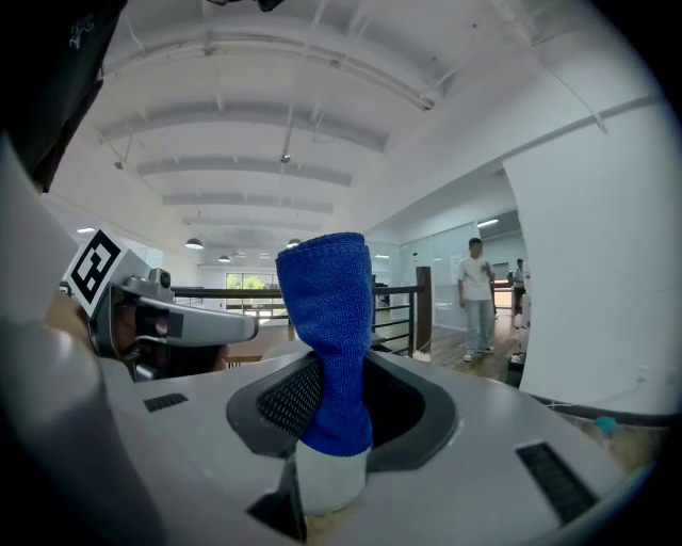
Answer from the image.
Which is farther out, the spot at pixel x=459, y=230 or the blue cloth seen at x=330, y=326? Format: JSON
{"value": "spot at pixel x=459, y=230"}
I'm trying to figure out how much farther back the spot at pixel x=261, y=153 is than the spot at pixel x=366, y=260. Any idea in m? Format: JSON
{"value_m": 2.69}
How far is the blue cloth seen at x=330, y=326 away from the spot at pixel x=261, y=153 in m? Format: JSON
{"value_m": 4.09}
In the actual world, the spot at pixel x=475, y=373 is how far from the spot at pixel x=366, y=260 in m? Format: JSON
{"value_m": 2.25}
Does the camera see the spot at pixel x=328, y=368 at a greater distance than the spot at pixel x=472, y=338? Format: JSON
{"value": false}
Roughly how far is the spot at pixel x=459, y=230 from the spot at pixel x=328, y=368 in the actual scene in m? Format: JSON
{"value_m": 4.22}
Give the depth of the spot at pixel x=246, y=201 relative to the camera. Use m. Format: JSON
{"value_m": 4.24}
